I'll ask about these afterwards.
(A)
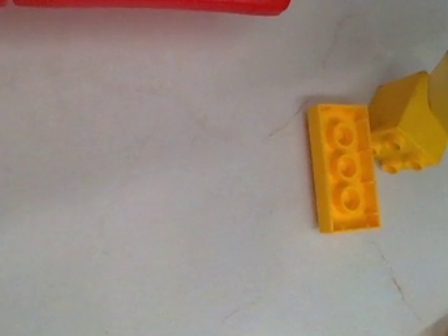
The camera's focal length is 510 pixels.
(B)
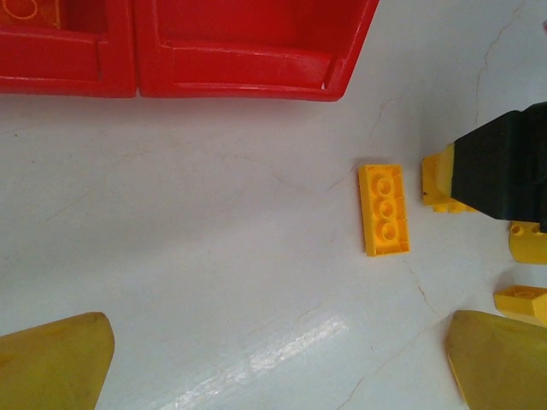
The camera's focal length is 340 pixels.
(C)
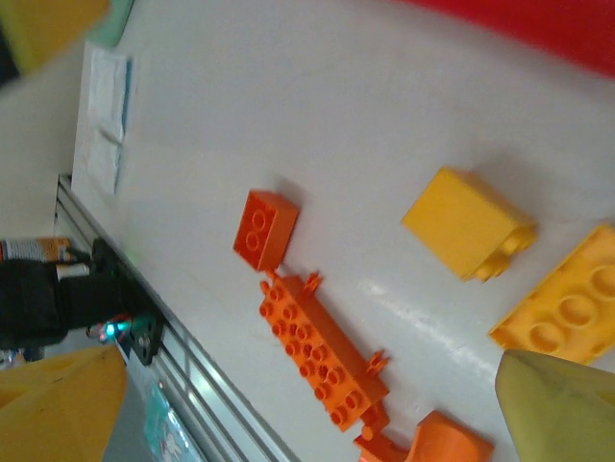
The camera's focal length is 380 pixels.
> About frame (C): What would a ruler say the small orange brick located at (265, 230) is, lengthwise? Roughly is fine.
~53 mm
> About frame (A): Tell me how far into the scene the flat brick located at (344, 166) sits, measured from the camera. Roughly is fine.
~261 mm
